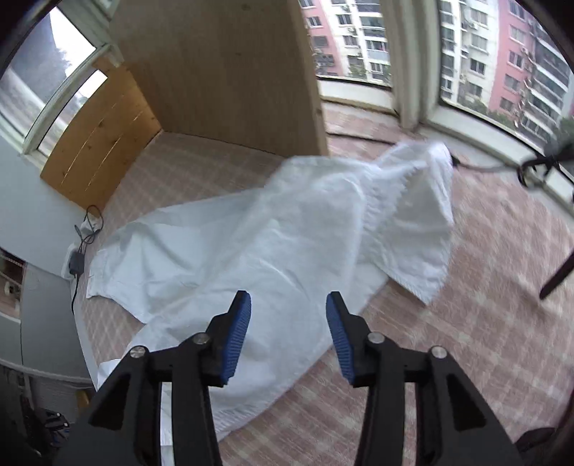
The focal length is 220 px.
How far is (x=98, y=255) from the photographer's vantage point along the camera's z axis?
17.72 inches

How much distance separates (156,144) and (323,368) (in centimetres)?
70.6

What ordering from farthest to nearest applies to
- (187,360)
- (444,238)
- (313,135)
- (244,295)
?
(313,135) → (444,238) → (244,295) → (187,360)

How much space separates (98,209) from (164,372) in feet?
2.443

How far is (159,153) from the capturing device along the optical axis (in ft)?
1.659

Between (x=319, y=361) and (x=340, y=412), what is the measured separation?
0.061 m

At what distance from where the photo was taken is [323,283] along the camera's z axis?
0.628ft

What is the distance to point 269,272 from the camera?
0.200m

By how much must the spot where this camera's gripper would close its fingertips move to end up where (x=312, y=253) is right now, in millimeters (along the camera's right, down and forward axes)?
(21, -25, 70)

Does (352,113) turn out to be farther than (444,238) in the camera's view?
Yes

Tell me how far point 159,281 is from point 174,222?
0.089 m

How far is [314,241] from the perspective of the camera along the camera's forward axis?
0.201m

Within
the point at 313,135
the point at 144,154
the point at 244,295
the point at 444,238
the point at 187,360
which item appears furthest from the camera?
the point at 144,154

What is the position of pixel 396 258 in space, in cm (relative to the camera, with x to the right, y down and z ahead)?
(10.3, 1.7, 19.3)

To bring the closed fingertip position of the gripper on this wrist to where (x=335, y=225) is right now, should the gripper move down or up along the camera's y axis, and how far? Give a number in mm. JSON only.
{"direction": "up", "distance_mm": 50}

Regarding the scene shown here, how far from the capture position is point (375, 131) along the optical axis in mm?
261

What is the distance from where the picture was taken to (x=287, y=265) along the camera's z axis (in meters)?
0.201

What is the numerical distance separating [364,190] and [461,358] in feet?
0.635

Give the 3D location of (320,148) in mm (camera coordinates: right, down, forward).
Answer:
(40, -112, 251)

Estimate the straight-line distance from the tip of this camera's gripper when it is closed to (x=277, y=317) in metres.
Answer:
0.066

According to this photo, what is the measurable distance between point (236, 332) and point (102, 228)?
698 mm

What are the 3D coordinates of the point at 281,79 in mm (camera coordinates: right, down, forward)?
(-7, -173, 191)

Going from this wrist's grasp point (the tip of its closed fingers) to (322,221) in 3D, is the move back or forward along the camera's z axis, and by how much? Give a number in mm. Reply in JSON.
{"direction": "forward", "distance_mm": 70}

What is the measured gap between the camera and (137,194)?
466 mm

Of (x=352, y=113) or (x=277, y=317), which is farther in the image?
(x=352, y=113)

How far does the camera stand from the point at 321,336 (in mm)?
182

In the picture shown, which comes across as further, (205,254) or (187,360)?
(205,254)
